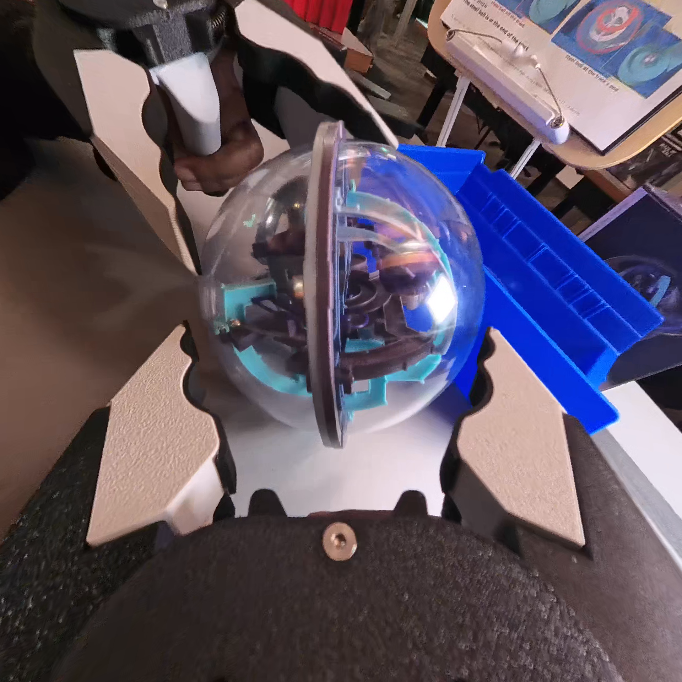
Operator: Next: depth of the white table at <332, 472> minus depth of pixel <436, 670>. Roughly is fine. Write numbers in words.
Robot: six inches
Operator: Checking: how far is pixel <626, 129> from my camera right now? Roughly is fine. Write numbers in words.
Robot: eleven inches
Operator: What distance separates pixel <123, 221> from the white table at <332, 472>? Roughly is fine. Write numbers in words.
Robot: ten inches
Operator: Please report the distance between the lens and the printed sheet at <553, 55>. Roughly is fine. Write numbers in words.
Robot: thirteen inches
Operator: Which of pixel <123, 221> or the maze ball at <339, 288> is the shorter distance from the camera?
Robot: the maze ball at <339, 288>
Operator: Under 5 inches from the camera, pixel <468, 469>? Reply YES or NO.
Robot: YES
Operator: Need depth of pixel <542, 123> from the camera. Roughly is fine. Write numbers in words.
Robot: thirteen inches
